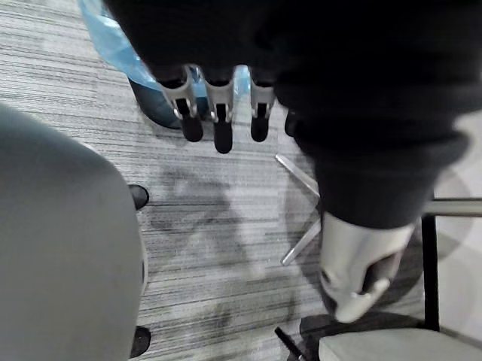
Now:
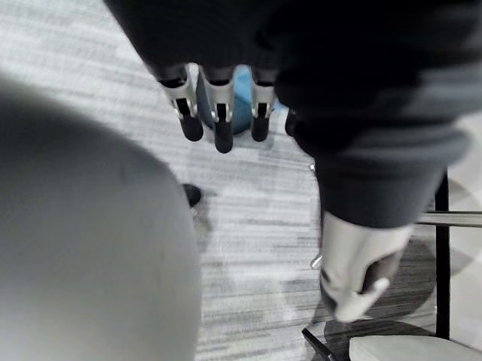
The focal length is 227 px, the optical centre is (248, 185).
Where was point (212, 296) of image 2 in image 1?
[171, 304]
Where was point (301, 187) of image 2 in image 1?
[267, 180]
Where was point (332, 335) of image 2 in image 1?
[308, 331]
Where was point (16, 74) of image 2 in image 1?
out of view
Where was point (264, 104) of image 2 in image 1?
on the gripper
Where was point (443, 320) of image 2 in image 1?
[432, 307]
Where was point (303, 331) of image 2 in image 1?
[276, 330]
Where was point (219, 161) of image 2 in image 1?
[169, 158]
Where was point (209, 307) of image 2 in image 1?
[168, 316]
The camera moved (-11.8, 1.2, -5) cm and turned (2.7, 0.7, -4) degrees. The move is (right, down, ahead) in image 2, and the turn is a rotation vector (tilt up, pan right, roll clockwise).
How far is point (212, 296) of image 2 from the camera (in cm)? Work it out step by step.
Match in image 1: (171, 304)
Lens distortion: small
Without the rotation = (171, 304) rotated by (-2.7, -0.7, 4) degrees = (157, 313)
Shift in x = 157 - 212 = -55 px
Pixels from centre = 157 - 248 = -91 px
Depth = (focal length * move right - pixels from centre * move ahead) / shift = (227 * (-11.8) - (-91) * (-5)) / (-55) = (-2678.6 - 455) / (-55) = -3133.6 / (-55) = 57.0 cm
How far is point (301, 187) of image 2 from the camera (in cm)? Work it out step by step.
Match in image 1: (267, 180)
Lens distortion: small
Without the rotation = (267, 180) rotated by (-2.7, -0.7, 4) degrees = (264, 192)
Shift in x = 264 - 301 = -37 px
Pixels from centre = 264 - 248 = 16 px
Depth = (focal length * move right - pixels from centre * move ahead) / shift = (227 * (-11.8) - 16 * (-5)) / (-37) = (-2678.6 - (-80)) / (-37) = -2598.6 / (-37) = 70.2 cm
